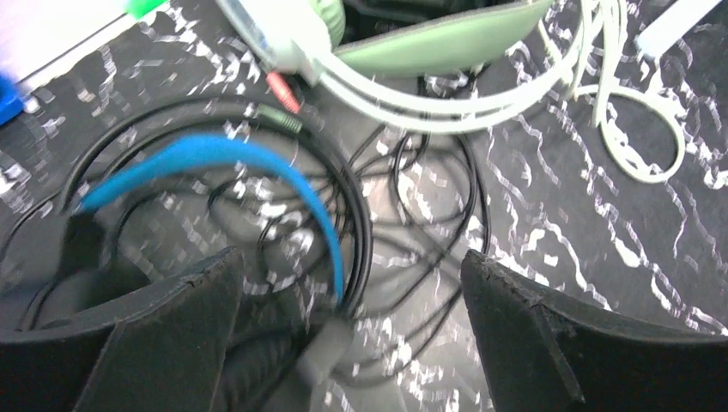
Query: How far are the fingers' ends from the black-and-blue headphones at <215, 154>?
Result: Roughly 4.9 inches.
